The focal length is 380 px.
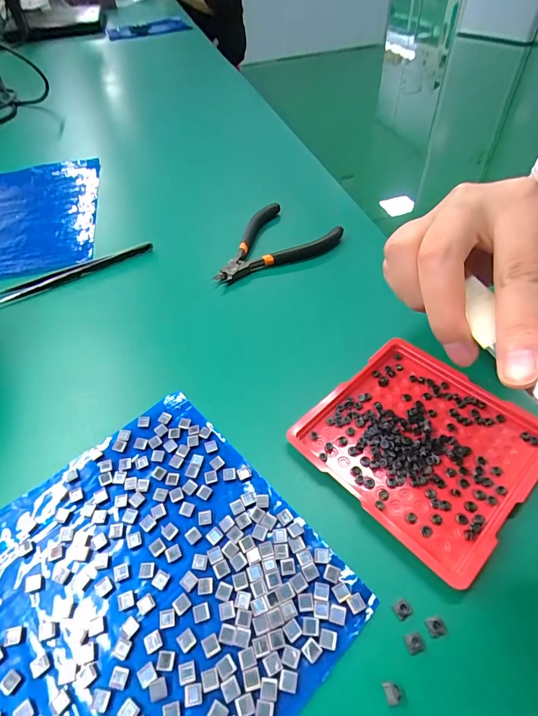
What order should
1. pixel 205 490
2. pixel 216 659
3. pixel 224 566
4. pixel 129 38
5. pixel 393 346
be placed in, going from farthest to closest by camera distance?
pixel 129 38 → pixel 393 346 → pixel 205 490 → pixel 224 566 → pixel 216 659

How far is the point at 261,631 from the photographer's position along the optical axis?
0.150 meters

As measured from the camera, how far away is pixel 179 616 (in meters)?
0.155

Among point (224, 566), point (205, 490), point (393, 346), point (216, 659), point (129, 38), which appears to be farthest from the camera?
point (129, 38)

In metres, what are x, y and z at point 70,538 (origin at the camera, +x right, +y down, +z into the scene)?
(-0.094, 0.085, 0.179)

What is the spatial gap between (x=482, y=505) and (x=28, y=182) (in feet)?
1.759

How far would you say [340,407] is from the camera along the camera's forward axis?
0.711 ft

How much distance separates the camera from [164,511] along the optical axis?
0.603 ft

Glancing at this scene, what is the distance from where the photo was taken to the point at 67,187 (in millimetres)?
435

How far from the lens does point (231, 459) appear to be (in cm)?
20.1

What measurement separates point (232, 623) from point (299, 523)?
4.8cm

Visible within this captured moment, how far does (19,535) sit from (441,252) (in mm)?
228

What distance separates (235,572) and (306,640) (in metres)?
0.037

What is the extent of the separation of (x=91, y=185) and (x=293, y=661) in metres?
0.470

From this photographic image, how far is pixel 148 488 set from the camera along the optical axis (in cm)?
19.3

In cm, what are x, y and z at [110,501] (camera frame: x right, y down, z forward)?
(-7.9, 7.2, 19.0)

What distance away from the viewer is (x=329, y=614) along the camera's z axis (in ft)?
0.498

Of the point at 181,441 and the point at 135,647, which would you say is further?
the point at 181,441

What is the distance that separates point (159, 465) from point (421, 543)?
13.2 cm

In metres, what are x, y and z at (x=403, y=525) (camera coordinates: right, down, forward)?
(0.062, 0.077, 0.175)

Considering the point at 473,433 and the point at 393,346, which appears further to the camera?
the point at 393,346

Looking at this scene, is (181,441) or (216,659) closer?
(216,659)

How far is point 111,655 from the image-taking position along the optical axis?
0.487ft
